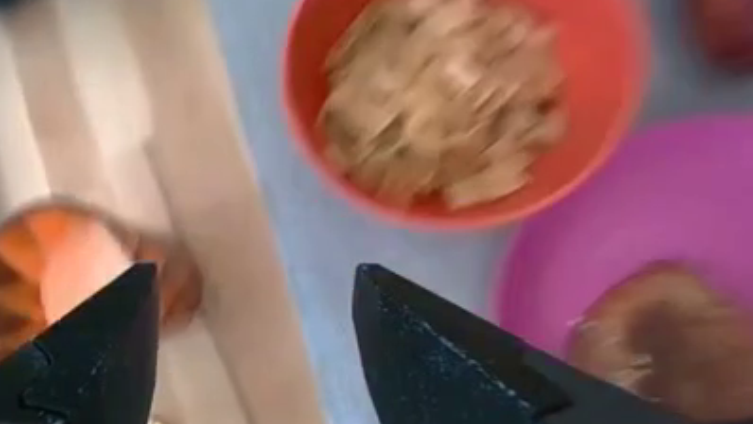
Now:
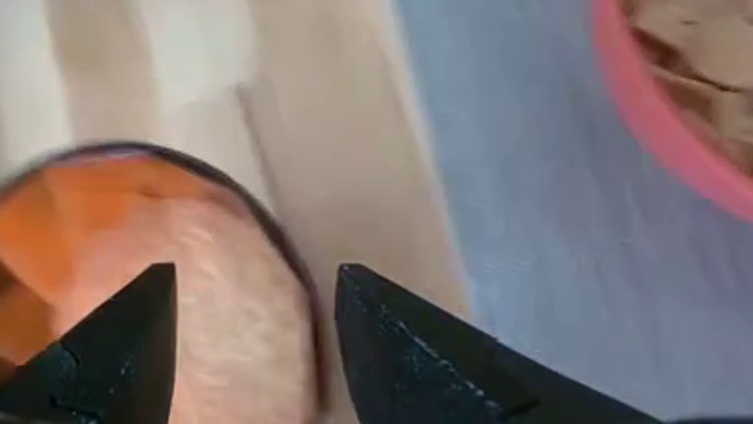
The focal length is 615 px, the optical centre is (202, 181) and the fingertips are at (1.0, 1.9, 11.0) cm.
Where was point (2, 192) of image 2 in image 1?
[6, 225]
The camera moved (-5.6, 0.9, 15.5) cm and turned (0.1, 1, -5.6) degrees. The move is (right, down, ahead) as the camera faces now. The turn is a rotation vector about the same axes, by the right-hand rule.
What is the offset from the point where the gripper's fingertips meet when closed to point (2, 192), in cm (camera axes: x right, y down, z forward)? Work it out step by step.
Match in image 1: (6, 225)
Lens distortion: small, but the point shifts too little to triangulate reliably
Depth by eye ≈ 13.7 cm
Right of the camera = (x - centre x) × depth / focal length = (2 - 202) × 13.7 / 615 = -4.5 cm
Down from the camera = (y - centre y) × depth / focal length = (192 - 181) × 13.7 / 615 = 0.2 cm
From the fingertips = (right, down, depth) - fingertips = (-4.5, 0.2, 13.7) - (1.0, 1.9, 11.0) = (-5.5, -1.7, 2.7) cm
Between the fingers? no
